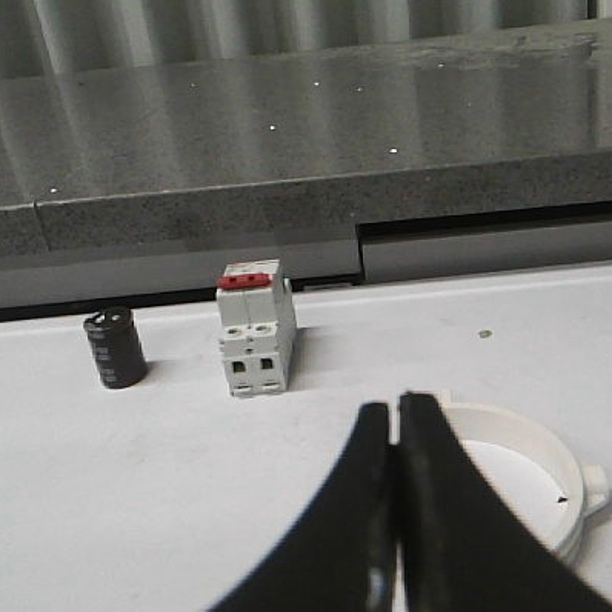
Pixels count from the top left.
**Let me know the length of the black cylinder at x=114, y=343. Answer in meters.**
That's around 0.052 m.

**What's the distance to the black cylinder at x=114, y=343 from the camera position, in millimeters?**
The camera is 487 mm from the black cylinder at x=114, y=343.

